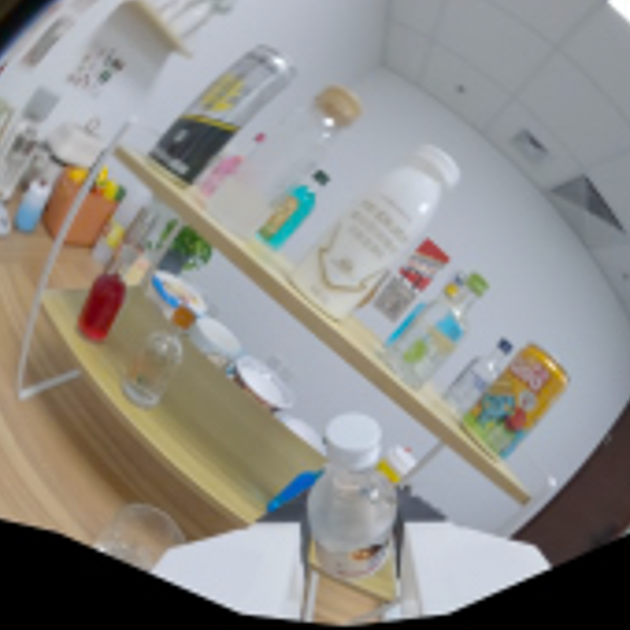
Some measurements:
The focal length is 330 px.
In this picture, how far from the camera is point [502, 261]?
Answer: approx. 1.89 metres
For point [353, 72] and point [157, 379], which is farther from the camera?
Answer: point [353, 72]
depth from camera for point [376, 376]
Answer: approx. 0.20 metres
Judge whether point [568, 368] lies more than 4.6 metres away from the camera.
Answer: no
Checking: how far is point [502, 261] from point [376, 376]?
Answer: approx. 2.11 metres
